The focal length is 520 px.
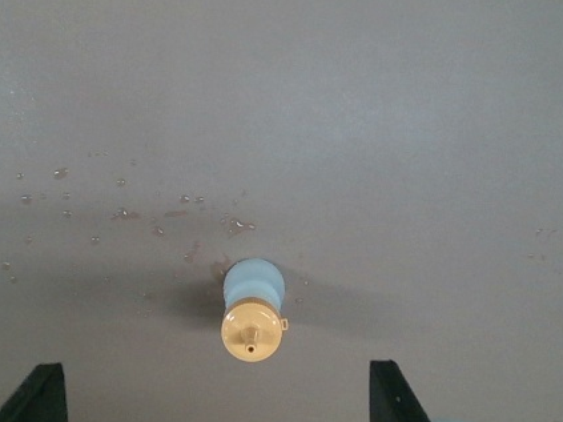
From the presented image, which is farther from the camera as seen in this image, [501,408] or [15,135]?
[501,408]

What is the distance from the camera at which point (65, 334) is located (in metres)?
0.612

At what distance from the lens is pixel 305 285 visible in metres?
0.617

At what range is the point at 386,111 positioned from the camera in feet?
1.961

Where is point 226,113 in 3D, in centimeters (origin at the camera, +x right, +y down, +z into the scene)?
(-6.4, -11.3, 59.1)

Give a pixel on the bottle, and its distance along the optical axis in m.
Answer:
[253, 312], 0.453 m

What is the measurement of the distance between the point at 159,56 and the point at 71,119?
0.416ft

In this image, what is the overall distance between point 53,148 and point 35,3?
0.170 metres

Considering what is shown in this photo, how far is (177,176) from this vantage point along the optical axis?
1.960 feet

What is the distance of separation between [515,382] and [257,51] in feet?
1.631

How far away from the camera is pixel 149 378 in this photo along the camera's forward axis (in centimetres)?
62.1

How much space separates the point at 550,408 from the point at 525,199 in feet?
0.830

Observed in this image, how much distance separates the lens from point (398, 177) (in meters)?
0.606

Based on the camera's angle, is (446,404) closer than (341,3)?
No

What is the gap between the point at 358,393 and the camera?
0.632 m

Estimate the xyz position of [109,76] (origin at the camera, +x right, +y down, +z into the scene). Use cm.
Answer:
(-20.0, -15.7, 58.2)

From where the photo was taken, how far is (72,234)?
60.0cm
